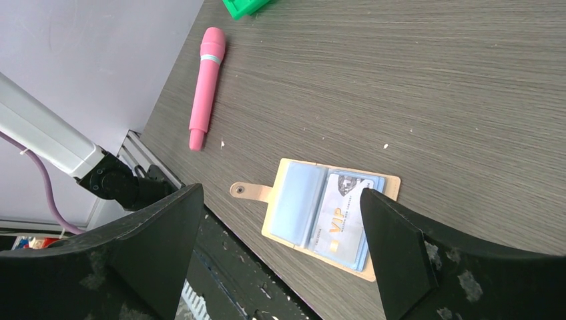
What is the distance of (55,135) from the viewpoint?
0.386 meters

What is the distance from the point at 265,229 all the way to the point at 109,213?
50.9 centimetres

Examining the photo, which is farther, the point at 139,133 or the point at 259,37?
the point at 139,133

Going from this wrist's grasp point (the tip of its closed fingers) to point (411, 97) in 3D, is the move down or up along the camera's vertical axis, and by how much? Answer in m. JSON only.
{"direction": "up", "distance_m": 0.083}

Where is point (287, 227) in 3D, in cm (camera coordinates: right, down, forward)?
(0.3, 7.8, 34.0)

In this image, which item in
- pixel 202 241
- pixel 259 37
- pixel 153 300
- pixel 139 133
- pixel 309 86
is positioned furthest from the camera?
pixel 139 133

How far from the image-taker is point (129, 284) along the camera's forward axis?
82 millimetres

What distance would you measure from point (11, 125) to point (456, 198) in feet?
1.656

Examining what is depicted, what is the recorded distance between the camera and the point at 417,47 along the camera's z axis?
31.0cm

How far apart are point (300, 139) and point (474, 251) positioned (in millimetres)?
316

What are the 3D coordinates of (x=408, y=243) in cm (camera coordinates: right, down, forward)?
(4.0, 2.7, 9.3)

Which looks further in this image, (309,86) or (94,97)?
(94,97)

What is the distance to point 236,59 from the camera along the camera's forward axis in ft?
1.720

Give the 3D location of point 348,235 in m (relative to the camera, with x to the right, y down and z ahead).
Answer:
(0.064, 0.076, 0.293)

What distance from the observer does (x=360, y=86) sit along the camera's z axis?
34.3 cm

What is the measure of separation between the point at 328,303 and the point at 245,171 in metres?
0.214

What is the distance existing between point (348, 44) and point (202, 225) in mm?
342

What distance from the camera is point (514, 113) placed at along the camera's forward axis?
0.239m

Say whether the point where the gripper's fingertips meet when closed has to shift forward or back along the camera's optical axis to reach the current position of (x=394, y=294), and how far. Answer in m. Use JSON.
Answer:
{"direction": "back", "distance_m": 0.045}

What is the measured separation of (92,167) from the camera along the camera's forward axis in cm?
42.0

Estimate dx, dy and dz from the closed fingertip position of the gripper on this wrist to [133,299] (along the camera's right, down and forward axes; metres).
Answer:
(-0.041, 0.024, -0.065)

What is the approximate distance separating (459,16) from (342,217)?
0.237 m

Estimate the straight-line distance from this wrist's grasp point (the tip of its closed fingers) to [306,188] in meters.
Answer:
0.193

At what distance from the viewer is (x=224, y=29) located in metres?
0.582

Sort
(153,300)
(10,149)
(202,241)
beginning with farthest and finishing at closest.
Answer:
(10,149) > (202,241) > (153,300)

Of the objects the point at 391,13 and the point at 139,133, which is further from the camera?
the point at 139,133

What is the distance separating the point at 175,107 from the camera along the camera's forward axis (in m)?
0.625
